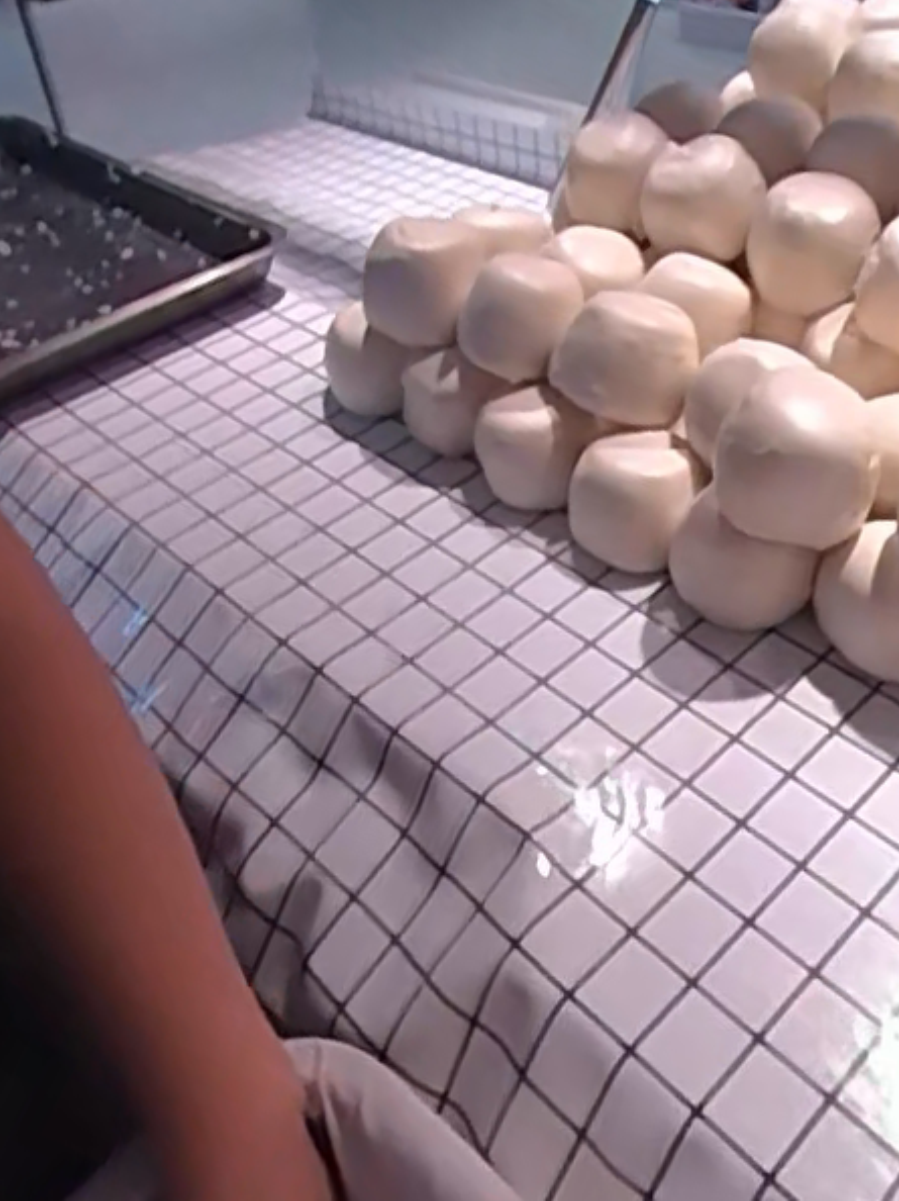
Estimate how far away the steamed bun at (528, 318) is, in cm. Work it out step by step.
Edge pixels: (549, 256), (484, 371)
Actual span ~ 9.5 cm
Apparent span = sqrt((549 - 484)**2 + (371 - 256)**2) = 132 px
Focal length ~ 1170 px
Depth = focal length * actual span / apparent span = 1170 * 9.5 / 132 = 84.2 cm
